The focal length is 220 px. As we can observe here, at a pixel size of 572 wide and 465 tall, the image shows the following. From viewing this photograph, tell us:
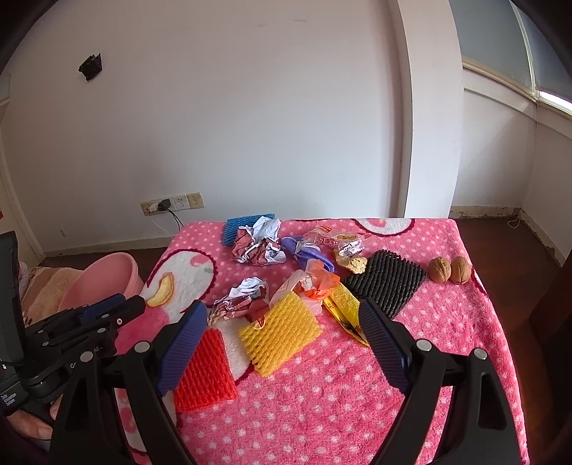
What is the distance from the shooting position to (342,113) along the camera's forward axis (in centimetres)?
75.4

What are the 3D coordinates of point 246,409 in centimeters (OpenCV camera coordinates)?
(-3.6, 15.7, 16.3)

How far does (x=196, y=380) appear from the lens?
0.573 feet

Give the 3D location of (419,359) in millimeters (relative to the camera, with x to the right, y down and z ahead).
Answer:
(52, 45, 64)

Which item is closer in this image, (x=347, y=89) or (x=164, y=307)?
(x=164, y=307)

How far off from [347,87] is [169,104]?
30.16 inches

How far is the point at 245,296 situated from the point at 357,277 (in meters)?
0.137

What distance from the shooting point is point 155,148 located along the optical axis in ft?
2.887

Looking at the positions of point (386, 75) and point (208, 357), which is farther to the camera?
point (386, 75)

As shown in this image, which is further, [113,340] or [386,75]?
[386,75]

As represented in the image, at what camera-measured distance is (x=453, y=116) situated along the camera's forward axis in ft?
1.883

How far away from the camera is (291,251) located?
31.3cm

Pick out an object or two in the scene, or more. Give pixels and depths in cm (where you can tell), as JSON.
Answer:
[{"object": "pink dotted blanket", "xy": [322, 411], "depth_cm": 15.4}, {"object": "yellow foam net", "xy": [281, 331]}, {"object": "red foam net", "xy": [204, 372]}, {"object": "white pillar", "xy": [429, 143], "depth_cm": 67.2}, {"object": "fruit peel", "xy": [162, 288], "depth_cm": 29.4}, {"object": "blue foam net", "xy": [235, 224]}]

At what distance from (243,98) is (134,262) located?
0.757m

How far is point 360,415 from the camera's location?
144 millimetres

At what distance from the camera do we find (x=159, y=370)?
0.062 m

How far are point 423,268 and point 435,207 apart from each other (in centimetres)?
81.0

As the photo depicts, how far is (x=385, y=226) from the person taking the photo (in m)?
0.334
